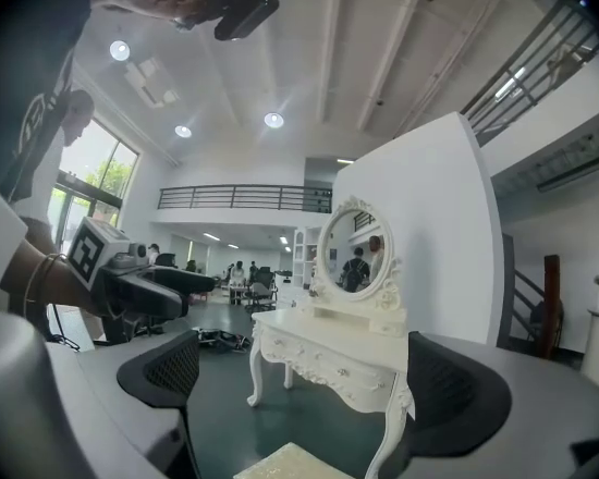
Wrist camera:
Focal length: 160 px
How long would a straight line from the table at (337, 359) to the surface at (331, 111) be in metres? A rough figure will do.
It's about 5.3 meters.
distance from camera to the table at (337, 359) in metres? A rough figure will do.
Estimated at 0.6 meters.
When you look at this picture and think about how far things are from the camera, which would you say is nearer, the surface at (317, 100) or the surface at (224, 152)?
It looks like the surface at (317, 100) is nearer.
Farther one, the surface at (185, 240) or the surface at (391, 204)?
The surface at (185, 240) is further.
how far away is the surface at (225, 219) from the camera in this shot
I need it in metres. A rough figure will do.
Approximately 4.3 meters.
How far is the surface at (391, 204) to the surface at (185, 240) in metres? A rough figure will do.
I'd say 6.8 meters.
